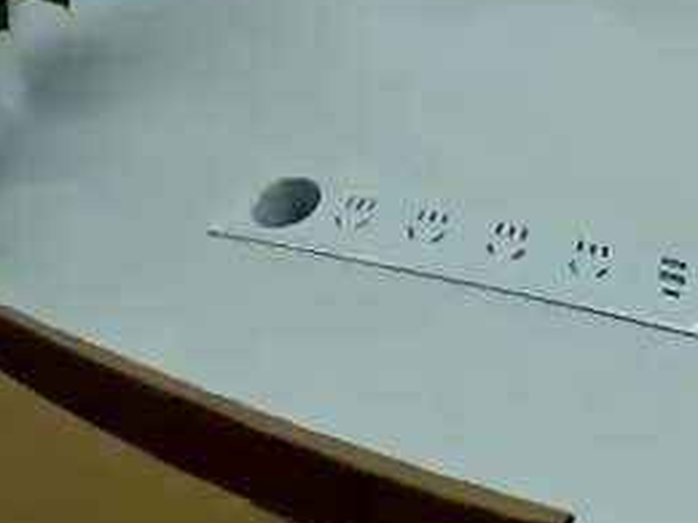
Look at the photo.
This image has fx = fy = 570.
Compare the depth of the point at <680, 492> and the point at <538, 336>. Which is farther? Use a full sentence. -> From the camera's viewpoint, the farther of the point at <680, 492> and the point at <538, 336> is the point at <538, 336>.
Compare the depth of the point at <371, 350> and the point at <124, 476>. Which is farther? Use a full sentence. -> From the camera's viewpoint, the farther of the point at <371, 350> and the point at <124, 476> is the point at <371, 350>.
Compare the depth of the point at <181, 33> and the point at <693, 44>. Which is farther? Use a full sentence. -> From the camera's viewpoint, the farther of the point at <181, 33> and the point at <693, 44> is the point at <181, 33>.
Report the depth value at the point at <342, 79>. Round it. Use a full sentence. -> The point at <342, 79> has a depth from the camera of 41cm.
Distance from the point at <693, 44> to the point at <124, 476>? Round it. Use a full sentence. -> The actual distance between the point at <124, 476> and the point at <693, 44> is close to 50cm.
